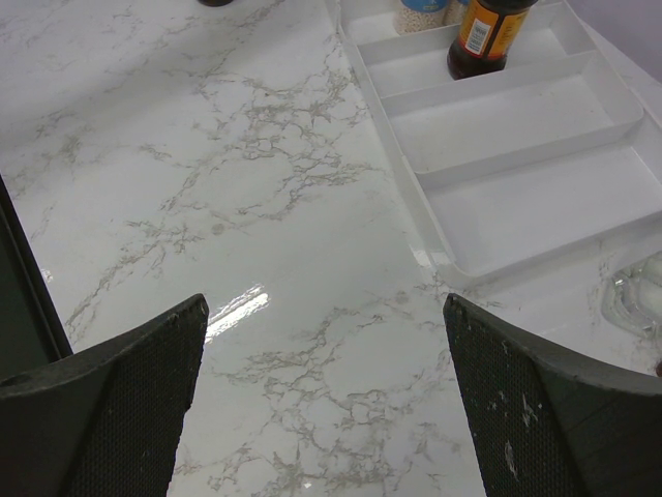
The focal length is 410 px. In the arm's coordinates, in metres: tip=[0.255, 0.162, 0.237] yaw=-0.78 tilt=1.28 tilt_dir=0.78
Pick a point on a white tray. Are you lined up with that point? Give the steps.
White tray: at (528, 161)
Where the gripper would land if lowered straight down: (323, 375)
Error right in the picture: about 0.217 m
Error up in the picture: about 0.212 m
Picture right, in the arm's axes = (cos(yaw), sin(yaw)) = (cos(-0.78), sin(-0.78)) = (0.711, -0.703)
Picture up, in the arm's axes = (-sin(yaw), cos(yaw)) = (0.703, 0.711)
Move = error right * picture right + error up * picture up = 0.217 * (0.711, -0.703) + 0.212 * (0.703, 0.711) = (0.303, -0.002) m
New position = tip + move = (0.255, 0.162) + (0.303, -0.002) = (0.558, 0.160) m
Length of the move = sqrt(0.303^2 + (-0.002)^2) = 0.303 m
Lined up (within 0.02 m)? 0.303 >= 0.02, so no
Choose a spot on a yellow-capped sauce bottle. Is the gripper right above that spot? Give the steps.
Yellow-capped sauce bottle: at (492, 23)
Where the gripper would land if lowered straight down: (323, 375)
Error right in the picture: about 0.168 m
Error up in the picture: about 0.318 m
Picture right, in the arm's axes = (cos(yaw), sin(yaw)) = (cos(-0.78), sin(-0.78)) = (0.711, -0.703)
Picture up, in the arm's axes = (-sin(yaw), cos(yaw)) = (0.703, 0.711)
Move = error right * picture right + error up * picture up = 0.168 * (0.711, -0.703) + 0.318 * (0.703, 0.711) = (0.343, 0.108) m
New position = tip + move = (0.255, 0.162) + (0.343, 0.108) = (0.598, 0.270) m
Length of the move = sqrt(0.343^2 + 0.108^2) = 0.360 m
Lined up (within 0.02 m)? 0.360 >= 0.02, so no
